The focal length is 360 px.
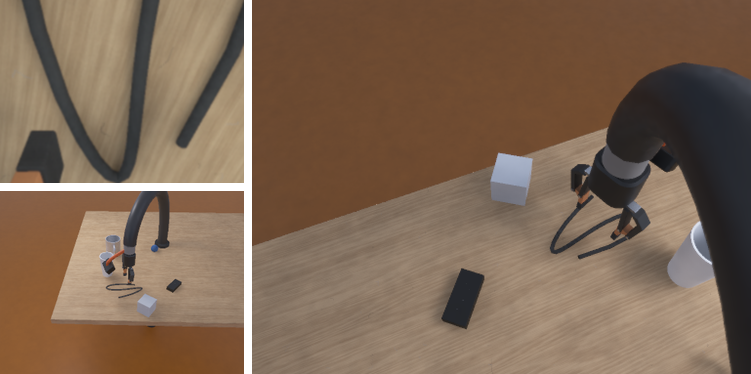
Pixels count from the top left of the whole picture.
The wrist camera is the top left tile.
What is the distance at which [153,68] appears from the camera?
0.17m

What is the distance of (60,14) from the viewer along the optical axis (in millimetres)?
155

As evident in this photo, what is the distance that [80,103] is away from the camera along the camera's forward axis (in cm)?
17.9

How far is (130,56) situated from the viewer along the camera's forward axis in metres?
0.16

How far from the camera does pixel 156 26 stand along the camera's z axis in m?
0.15

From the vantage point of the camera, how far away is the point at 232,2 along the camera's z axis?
0.479 feet
